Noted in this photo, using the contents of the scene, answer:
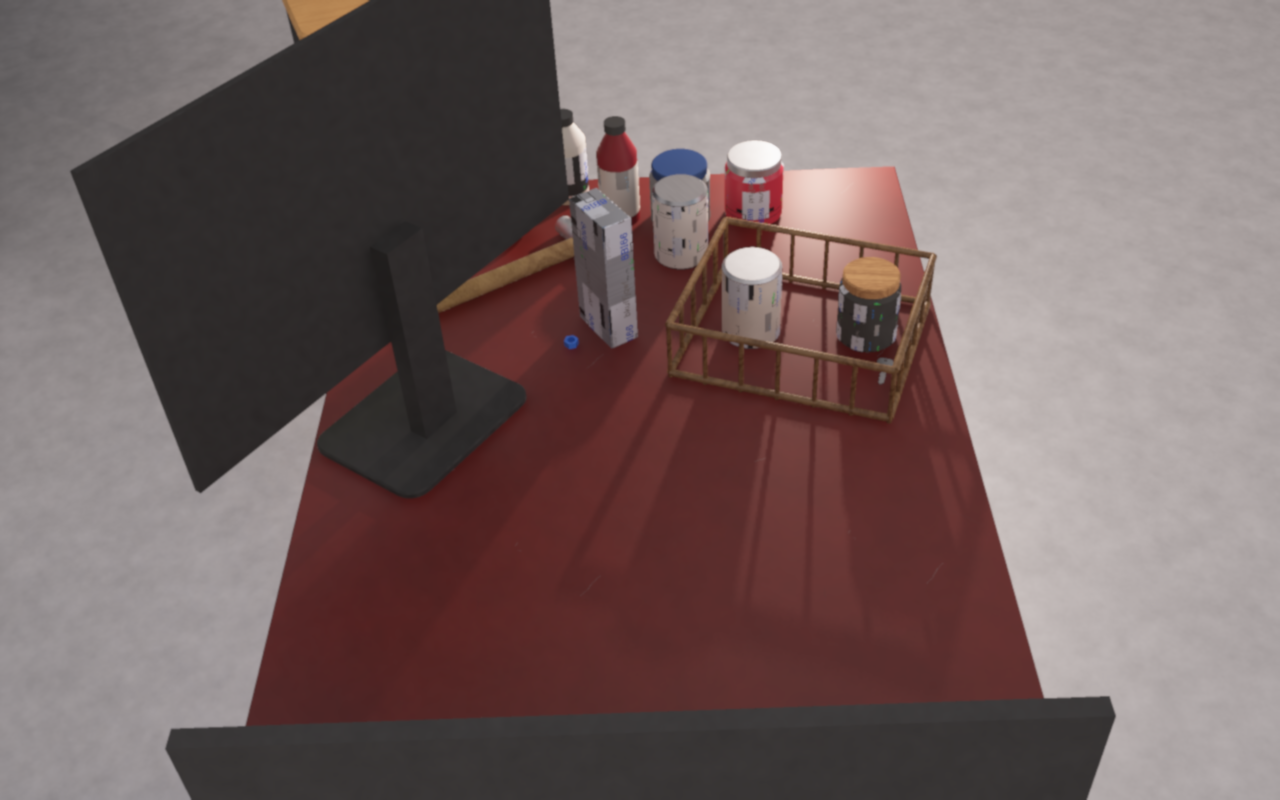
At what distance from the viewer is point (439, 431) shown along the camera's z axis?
5.161 feet

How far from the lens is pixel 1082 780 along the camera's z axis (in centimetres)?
116.6

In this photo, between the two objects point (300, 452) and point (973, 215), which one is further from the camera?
point (973, 215)

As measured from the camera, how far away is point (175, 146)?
1.139m

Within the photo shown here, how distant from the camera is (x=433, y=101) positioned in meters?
1.395

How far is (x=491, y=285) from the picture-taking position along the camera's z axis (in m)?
1.771

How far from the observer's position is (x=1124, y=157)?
313.4cm

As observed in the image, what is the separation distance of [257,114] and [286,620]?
1.722ft

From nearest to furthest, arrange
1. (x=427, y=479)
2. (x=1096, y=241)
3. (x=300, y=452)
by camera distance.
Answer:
1. (x=427, y=479)
2. (x=300, y=452)
3. (x=1096, y=241)

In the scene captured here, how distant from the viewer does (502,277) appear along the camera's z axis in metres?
1.776

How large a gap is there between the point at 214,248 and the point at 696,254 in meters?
0.741

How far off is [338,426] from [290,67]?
50.5cm

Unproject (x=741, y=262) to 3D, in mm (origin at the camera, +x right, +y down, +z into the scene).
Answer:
(125, -169, 1627)

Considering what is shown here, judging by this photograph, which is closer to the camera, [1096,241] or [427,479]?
[427,479]

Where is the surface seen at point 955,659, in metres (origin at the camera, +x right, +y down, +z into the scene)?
(0.314, 0.258, 1.312)

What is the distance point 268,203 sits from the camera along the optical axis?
1253 mm

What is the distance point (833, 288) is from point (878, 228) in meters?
0.159
